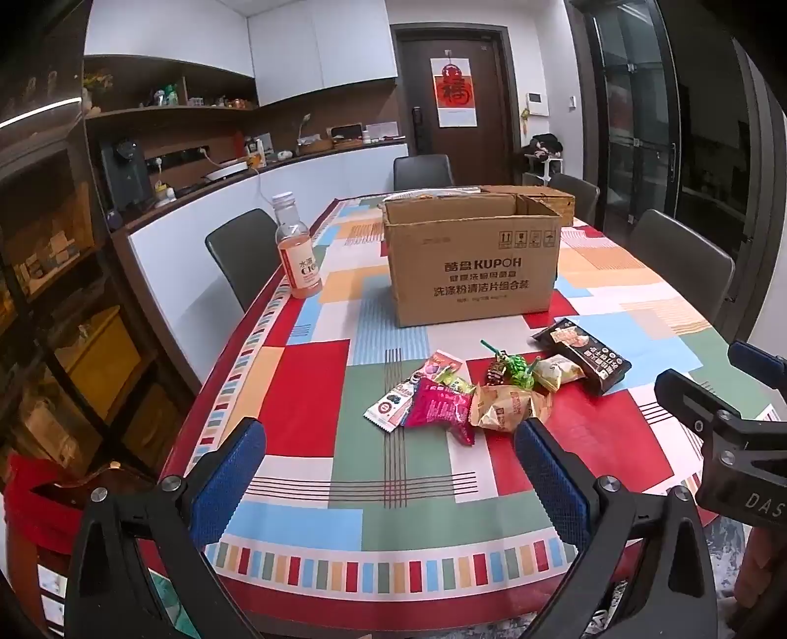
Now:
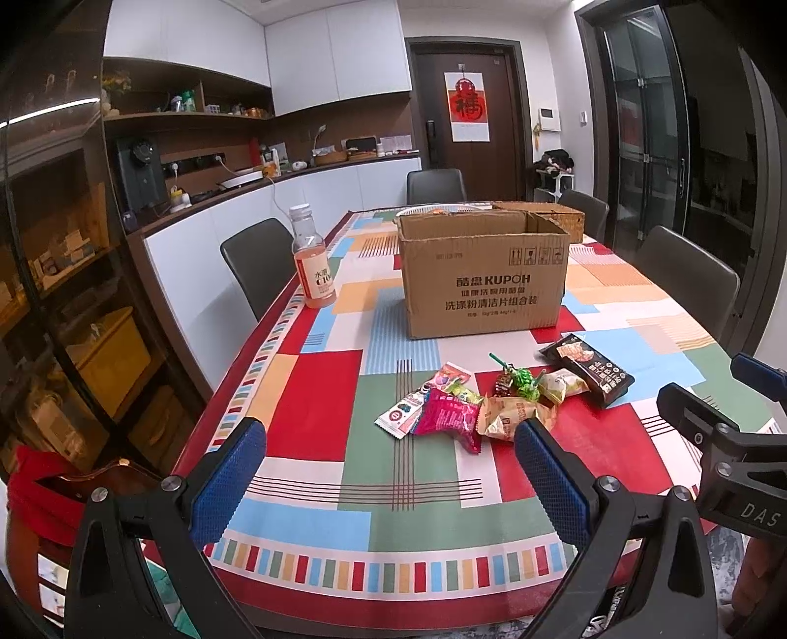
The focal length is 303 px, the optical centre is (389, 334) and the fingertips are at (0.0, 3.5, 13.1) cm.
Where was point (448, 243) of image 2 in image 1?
[435, 227]
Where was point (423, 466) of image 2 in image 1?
[415, 460]
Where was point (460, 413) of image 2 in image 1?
[451, 404]
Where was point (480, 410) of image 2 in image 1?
[472, 400]
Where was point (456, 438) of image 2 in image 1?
[448, 430]
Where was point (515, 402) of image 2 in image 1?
[509, 391]
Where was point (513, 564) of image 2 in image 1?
[511, 560]
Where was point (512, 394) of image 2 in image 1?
[506, 383]
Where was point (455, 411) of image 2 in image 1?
[446, 402]
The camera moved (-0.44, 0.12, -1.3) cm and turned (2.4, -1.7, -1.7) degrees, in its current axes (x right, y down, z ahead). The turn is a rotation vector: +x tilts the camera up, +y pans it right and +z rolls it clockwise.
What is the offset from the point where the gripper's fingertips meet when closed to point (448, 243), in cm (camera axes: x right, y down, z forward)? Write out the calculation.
Match in image 1: (435, 227)
Lens distortion: small
Corrected for the turn = (435, 227) rotated by (-2.4, 1.7, 1.7) degrees = (446, 242)
Shift in x = 446 - 448 = -2 px, too small to triangulate
Depth by eye ~ 34.7 cm
Right of the camera ~ 7.1 cm
Down from the camera ~ -10.9 cm
Offset = (right, down, depth) - fingertips = (7.1, -10.9, 34.7) - (0.0, 3.5, 13.1) = (7.1, -14.4, 21.6) cm
Would the fingertips close on that exact spot? no
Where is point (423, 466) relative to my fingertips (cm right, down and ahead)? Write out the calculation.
Match in image 1: (415, 460)
Lens distortion: too large to triangulate
Depth by eye ~ 26.6 cm
Right of the camera ~ 3.2 cm
Down from the camera ~ 12.5 cm
Offset = (right, down, depth) - fingertips = (3.2, 12.5, 26.6) - (0.0, 3.5, 13.1) = (3.2, 9.0, 13.5) cm
Would the fingertips close on that exact spot? no
